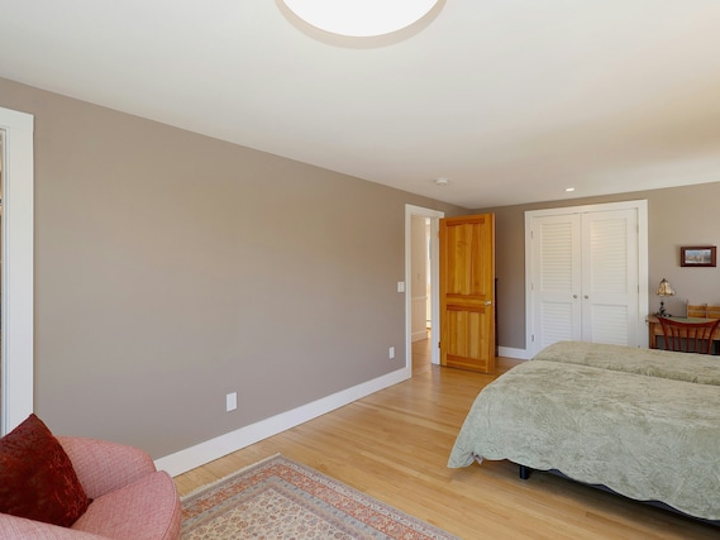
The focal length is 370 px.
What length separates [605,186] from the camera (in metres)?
4.27

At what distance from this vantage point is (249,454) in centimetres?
273

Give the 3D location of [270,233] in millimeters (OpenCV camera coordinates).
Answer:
(-734, -301, 3036)

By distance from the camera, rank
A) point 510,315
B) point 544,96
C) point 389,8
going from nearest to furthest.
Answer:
point 389,8, point 544,96, point 510,315

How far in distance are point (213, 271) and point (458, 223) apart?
333cm

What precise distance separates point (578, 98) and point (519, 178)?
1.93 metres

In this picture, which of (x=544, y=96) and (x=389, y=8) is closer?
(x=389, y=8)

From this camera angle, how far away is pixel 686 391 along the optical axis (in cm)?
217

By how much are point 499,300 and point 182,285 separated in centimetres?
463

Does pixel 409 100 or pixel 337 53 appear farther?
pixel 409 100

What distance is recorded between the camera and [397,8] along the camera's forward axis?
101cm

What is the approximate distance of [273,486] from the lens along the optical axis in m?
2.31

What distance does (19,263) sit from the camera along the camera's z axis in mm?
1881

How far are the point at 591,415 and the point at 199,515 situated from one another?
87.6 inches

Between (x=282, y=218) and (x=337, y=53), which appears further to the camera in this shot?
(x=282, y=218)

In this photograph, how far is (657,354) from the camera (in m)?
2.97

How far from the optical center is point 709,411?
1.88 metres

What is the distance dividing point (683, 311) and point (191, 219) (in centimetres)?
528

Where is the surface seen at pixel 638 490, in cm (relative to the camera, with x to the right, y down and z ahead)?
(140, 111, 184)

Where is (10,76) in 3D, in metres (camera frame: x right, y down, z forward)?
(-1.74, -0.97, 1.87)

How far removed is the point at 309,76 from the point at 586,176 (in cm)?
326

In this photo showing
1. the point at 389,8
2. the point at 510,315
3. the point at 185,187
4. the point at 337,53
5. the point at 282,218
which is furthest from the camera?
the point at 510,315

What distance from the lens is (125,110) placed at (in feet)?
7.37
